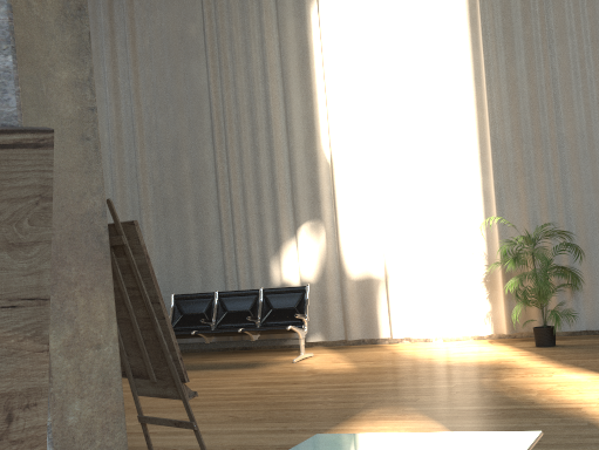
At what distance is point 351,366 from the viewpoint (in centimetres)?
1072

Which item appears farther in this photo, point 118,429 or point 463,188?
point 463,188

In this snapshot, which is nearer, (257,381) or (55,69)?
(55,69)

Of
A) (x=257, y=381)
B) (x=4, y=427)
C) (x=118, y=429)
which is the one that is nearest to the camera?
(x=4, y=427)

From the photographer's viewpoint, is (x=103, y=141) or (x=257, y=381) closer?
(x=257, y=381)

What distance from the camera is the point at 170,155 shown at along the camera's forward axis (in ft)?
44.3

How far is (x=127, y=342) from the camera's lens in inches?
240

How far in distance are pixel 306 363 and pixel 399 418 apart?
3.91 meters

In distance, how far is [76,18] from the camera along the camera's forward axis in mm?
5312

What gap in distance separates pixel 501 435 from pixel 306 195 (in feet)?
29.6

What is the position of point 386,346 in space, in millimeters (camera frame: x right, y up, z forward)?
(1048, -1466, 12338)

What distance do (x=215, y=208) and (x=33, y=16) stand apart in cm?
836

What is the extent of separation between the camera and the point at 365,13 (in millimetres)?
12379

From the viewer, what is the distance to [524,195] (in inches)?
461

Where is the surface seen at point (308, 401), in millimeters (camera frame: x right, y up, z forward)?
(80, -1486, 8614)

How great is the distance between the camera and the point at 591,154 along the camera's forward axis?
11438 millimetres

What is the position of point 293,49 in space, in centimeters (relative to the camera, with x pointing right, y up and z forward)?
(-7, 215, 1280)

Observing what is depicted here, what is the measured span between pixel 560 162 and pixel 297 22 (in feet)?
12.1

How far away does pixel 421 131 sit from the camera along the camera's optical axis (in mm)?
12232

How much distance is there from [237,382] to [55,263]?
5.47 m

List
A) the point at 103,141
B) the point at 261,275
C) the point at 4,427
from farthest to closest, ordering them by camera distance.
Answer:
the point at 103,141 > the point at 261,275 > the point at 4,427

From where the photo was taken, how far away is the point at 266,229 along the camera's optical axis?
13.0 meters

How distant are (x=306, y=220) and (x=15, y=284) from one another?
1132 centimetres
